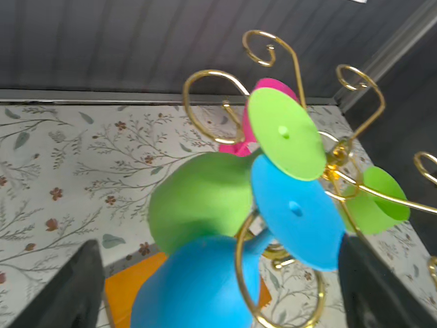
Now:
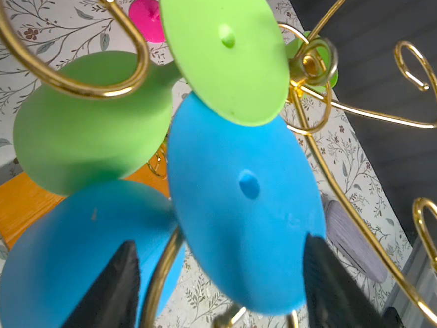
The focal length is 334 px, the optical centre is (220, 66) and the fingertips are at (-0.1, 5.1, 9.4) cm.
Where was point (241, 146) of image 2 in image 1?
[293, 190]
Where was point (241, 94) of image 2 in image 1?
[293, 163]
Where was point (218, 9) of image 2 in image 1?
[279, 118]
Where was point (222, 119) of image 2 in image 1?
[282, 172]
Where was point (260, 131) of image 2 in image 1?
[306, 184]
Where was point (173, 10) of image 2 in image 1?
[254, 116]
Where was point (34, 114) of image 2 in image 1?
[166, 190]
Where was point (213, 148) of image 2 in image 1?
[277, 190]
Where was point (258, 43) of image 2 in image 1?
[305, 139]
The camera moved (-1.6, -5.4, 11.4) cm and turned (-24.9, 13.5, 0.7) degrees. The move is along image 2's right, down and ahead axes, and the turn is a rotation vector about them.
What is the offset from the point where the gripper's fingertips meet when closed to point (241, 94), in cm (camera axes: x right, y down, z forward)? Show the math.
In image 1: (293, 163)
Lens distortion: small, but non-square pixels can throw off triangulation
Depth ~ 13.2 cm
Right of the camera = (x - centre x) * depth / focal length = (241 - 220) * 13.2 / 334 = 0.8 cm
Down from the camera = (y - centre y) * depth / focal length = (94 - 66) * 13.2 / 334 = 1.1 cm
Offset = (right, down, depth) - fingertips = (0.8, 1.1, 13.2) - (-0.1, 5.1, 9.4) = (0.9, -4.0, 3.8) cm
Between the fingers? no
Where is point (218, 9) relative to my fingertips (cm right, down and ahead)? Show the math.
In image 1: (279, 118)
Lens distortion: small, but non-square pixels can throw off triangulation
Depth ~ 14.2 cm
Right of the camera ~ -0.1 cm
Down from the camera ~ -2.2 cm
Offset = (right, down, depth) - fingertips = (-0.1, -2.2, 14.2) - (-0.1, 5.1, 9.4) = (0.0, -7.3, 4.8) cm
Between the fingers? no
